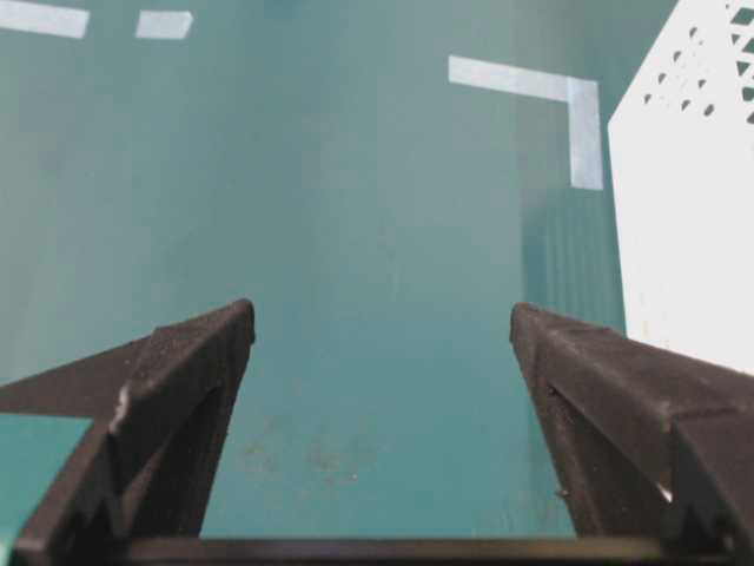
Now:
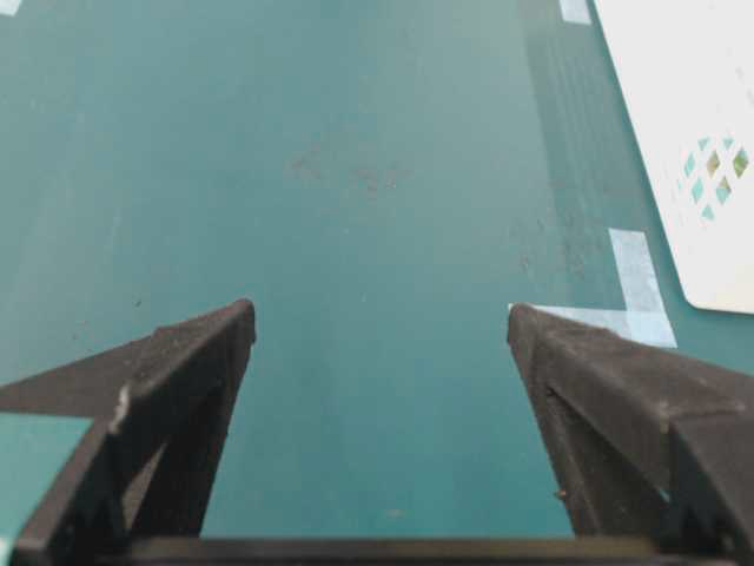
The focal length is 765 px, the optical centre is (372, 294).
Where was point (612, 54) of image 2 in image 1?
[620, 246]
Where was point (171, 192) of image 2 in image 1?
hidden
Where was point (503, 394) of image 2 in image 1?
out of view
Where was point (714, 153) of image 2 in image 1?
hidden
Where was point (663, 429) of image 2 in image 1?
on the gripper
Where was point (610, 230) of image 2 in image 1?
hidden
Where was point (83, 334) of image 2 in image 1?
out of view
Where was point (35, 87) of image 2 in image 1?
out of view
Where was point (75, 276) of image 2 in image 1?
out of view
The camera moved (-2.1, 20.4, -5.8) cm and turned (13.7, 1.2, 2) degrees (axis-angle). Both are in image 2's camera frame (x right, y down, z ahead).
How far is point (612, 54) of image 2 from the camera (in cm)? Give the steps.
Same point in image 1: (620, 246)
Lens distortion: small
Corrected for the turn = (620, 246) rotated by (-13.7, -1.2, -2) degrees = (607, 422)
Shift in y = 422 - 54 = 368 px
Pixels from centre = 422 - 294 = 128 px
Depth = (focal length · move down - pixels from centre · move ahead) / shift = (765 · 20.4 - 128 · (-5.8)) / 368 = (15606 - (-742.4)) / 368 = 16348.4 / 368 = 44.4 cm
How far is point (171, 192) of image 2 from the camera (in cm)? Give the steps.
Same point in image 1: hidden, so can't triangulate
Depth by eye ≈ 33.0 cm
